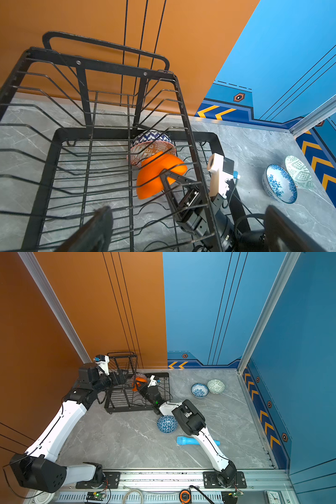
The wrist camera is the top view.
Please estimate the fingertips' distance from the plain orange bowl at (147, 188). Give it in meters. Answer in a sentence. From the fingertips, the distance to the plain orange bowl at (147, 188) comes to 0.214 meters.
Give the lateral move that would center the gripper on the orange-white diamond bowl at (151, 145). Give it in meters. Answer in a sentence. The side offset from the fingertips to the orange-white diamond bowl at (151, 145) works out to 0.082 meters left.
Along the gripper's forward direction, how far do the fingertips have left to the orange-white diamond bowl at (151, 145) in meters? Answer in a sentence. Along the tool axis, the orange-white diamond bowl at (151, 145) sits beyond the tool tip by 0.235 meters.
